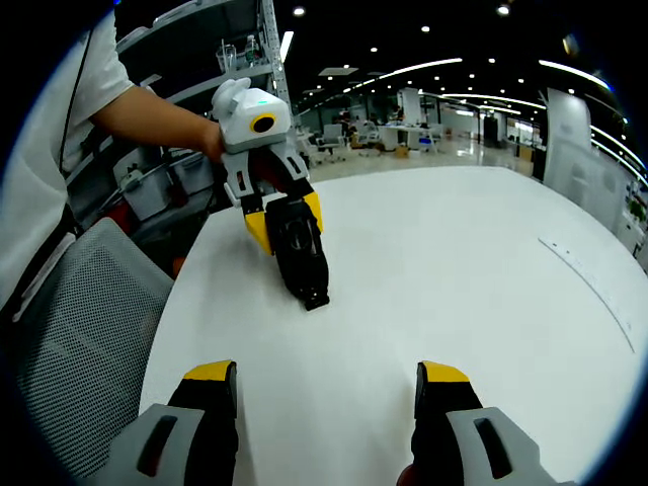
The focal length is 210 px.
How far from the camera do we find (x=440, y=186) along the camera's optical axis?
445 millimetres

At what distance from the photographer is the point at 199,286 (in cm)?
26.8

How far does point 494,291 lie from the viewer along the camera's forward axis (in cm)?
17.8

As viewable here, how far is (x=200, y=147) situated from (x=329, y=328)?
0.303 meters

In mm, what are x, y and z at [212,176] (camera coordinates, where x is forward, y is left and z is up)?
(1159, 732, 512)

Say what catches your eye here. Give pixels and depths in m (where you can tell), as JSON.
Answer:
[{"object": "strip", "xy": [592, 284]}, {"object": "tape measure", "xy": [300, 248], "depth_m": 0.204}]

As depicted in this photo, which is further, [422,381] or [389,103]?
[389,103]

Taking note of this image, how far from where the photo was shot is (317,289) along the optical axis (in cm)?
20.9

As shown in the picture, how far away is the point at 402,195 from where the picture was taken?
0.420m

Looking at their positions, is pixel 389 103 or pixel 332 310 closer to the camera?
pixel 332 310

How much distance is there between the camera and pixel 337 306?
0.681 ft

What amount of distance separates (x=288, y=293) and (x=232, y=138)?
18.4cm

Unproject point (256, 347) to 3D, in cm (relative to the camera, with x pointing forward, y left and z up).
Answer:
(17.8, 6.5, -8.4)

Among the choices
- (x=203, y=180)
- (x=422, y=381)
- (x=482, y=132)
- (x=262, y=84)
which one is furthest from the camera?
(x=482, y=132)

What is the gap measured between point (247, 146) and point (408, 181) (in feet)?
1.350

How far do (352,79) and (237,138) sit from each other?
6318mm

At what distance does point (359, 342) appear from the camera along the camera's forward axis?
17.0 cm

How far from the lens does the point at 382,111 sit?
472.7 centimetres
